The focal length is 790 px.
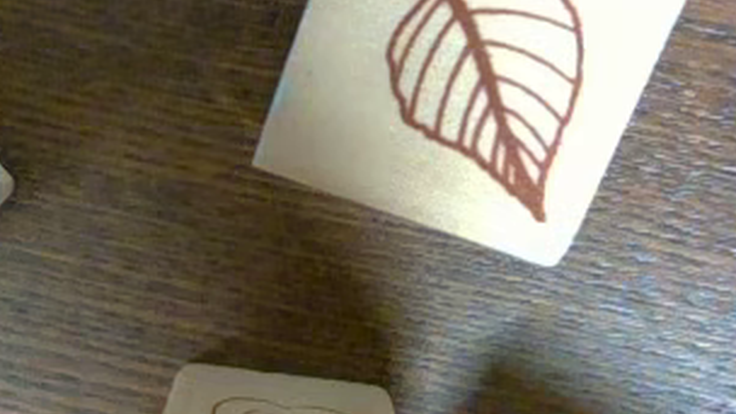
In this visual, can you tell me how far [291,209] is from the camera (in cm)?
10.5

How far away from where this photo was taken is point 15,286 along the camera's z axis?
10.5cm

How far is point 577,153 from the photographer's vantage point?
7.5 cm

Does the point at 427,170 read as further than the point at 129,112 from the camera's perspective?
No

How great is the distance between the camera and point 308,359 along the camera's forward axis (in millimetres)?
110

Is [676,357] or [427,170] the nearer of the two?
[427,170]

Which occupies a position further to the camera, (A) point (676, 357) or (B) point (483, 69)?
(A) point (676, 357)

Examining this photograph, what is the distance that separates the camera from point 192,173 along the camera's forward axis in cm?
10.4

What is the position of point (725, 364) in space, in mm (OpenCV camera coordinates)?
(47, 22, 115)

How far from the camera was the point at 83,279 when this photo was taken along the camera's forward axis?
0.345 ft

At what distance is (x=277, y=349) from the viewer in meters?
0.109

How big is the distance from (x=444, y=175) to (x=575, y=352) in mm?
49

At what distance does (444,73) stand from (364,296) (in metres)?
0.044

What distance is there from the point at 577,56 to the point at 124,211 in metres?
0.061

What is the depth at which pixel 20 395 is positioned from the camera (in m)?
0.108

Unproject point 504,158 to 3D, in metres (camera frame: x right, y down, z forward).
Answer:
(0.012, -0.004, 0.075)

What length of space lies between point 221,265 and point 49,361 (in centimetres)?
3.0

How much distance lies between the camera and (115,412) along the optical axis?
109 mm

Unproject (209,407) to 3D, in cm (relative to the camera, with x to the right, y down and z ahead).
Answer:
(-1.9, 2.4, 9.2)

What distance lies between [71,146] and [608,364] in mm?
79

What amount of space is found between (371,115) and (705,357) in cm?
6.8
